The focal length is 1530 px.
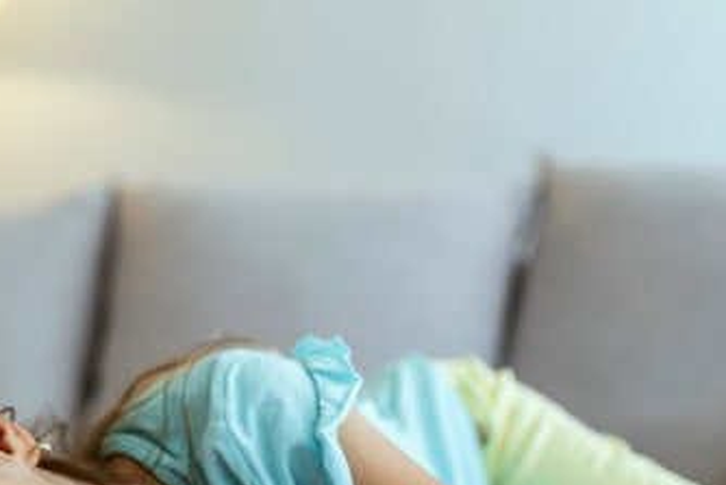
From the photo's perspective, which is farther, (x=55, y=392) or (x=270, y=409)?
(x=55, y=392)

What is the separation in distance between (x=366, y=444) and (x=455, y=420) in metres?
0.46

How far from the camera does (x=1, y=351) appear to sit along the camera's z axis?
222cm

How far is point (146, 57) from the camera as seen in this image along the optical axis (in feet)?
9.58

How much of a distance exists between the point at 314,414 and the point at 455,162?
1632 millimetres

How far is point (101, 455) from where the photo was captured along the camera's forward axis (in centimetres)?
135

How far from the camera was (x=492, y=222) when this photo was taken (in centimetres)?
224

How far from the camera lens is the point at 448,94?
9.19ft

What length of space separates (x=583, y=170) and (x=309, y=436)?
1149mm

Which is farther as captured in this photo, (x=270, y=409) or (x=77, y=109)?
(x=77, y=109)

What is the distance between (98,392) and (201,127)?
31.6 inches

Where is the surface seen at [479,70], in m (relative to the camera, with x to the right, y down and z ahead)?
(0.21, -0.31, 2.79)

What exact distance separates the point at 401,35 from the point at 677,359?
1049 millimetres

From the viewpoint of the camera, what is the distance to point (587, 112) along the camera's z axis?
275cm

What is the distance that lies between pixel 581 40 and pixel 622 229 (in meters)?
0.72

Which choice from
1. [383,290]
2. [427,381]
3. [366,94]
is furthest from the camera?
[366,94]

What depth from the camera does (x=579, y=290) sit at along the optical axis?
2.10 meters

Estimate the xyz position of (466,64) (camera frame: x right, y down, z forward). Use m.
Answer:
(0.18, -0.32, 2.80)

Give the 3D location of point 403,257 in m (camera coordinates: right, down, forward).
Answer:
(0.06, 0.02, 2.17)

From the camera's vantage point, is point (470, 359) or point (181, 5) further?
point (181, 5)

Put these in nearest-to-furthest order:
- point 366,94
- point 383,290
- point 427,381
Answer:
point 427,381 < point 383,290 < point 366,94

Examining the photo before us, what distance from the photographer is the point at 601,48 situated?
275 centimetres

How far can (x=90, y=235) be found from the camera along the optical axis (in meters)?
2.38
